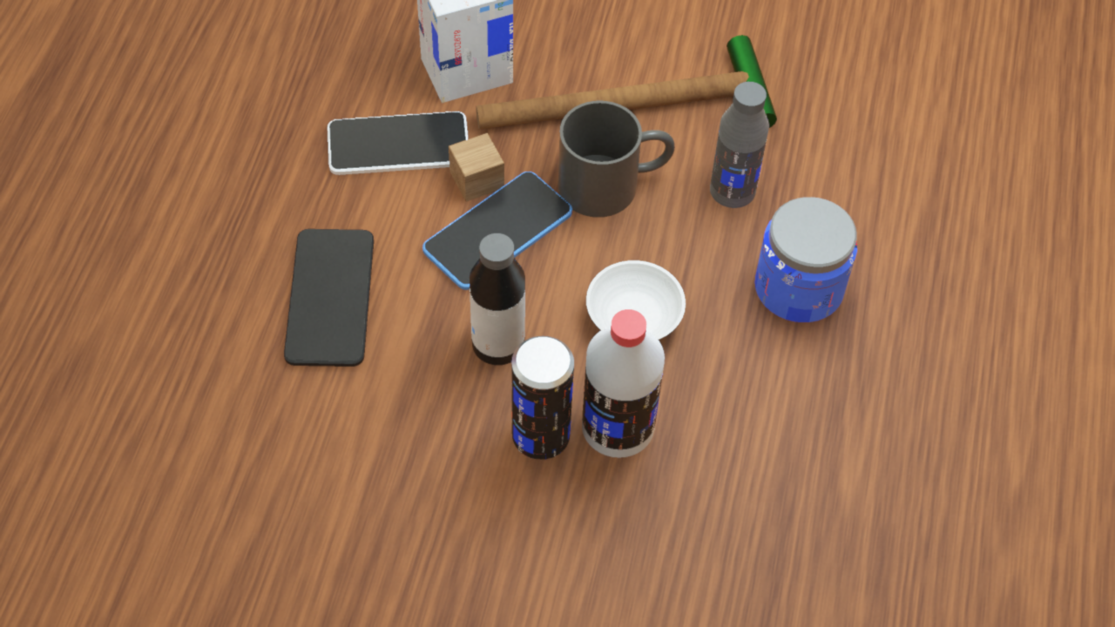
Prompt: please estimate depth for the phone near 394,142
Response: 1.67 meters

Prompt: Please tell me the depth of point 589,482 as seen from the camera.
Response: 1.47 meters

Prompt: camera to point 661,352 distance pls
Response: 1.40 meters

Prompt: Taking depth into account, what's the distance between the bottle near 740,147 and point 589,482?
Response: 0.36 meters

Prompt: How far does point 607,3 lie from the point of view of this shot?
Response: 1.80 meters

